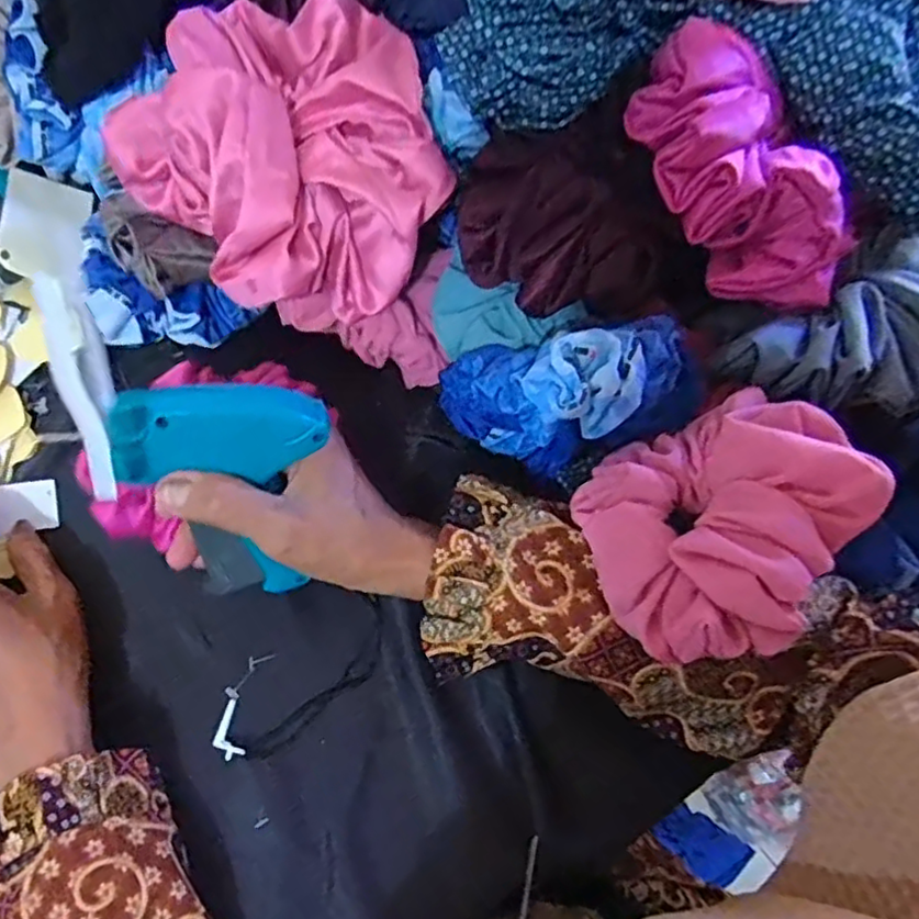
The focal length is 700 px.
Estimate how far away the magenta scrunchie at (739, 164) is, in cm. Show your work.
Opposite edges: (680, 26), (823, 308)
True size: about 13.8 cm
Size in the image = sqrt((823 - 680)^2 + (308 - 26)^2) = 316 px
Distance from the camera = focal length * true size / size in the image = 700 * 13.8 / 316 = 30.6 cm
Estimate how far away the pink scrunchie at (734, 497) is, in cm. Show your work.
Opposite edges: (608, 606), (888, 468)
True size: about 13.6 cm
Size in the image = sqrt((888 - 608)^2 + (606 - 468)^2) = 312 px
Distance from the camera = focal length * true size / size in the image = 700 * 13.6 / 312 = 30.5 cm
